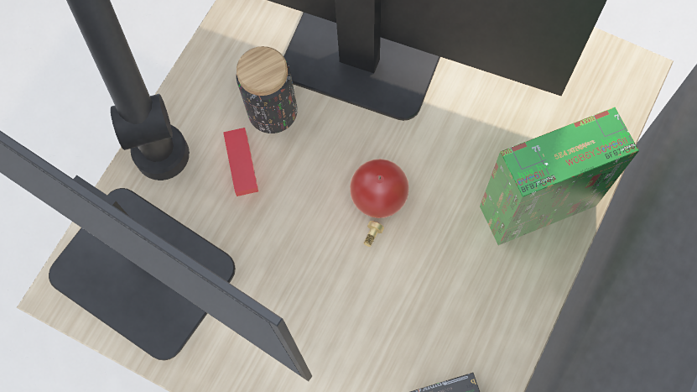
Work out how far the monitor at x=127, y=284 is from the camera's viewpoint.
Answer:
47.0 inches
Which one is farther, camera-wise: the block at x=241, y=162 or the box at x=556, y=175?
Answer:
The block
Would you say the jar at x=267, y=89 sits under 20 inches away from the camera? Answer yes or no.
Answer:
No
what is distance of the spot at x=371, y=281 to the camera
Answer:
47.0 inches
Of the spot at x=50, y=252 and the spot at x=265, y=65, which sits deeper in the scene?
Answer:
The spot at x=50, y=252
